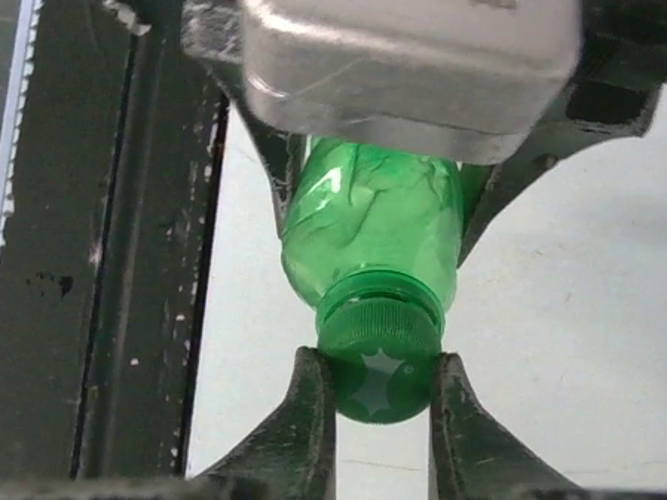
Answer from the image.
Operator: Estimate the straight-line distance from the gripper tips to the green cap at pixel [378, 330]. (in mm)
Robot: That's about 13 mm.
Operator: How far is the green bottle at pixel [373, 226] beyond where the jaws currently end, along the gripper axis, in mm?
Robot: Something like 43 mm.
